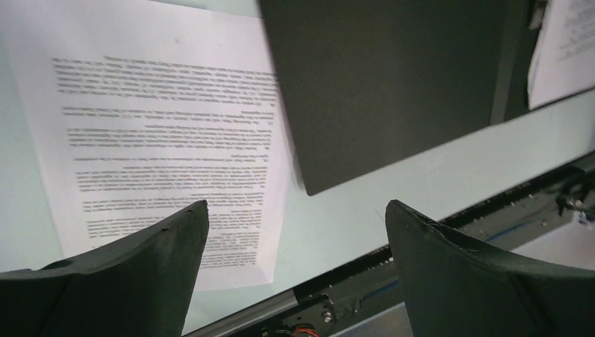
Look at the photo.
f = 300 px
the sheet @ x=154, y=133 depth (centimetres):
25.2
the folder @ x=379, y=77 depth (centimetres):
28.2
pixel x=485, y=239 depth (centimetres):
47.7
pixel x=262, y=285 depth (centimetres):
38.5
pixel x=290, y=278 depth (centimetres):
39.4
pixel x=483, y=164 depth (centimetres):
39.3
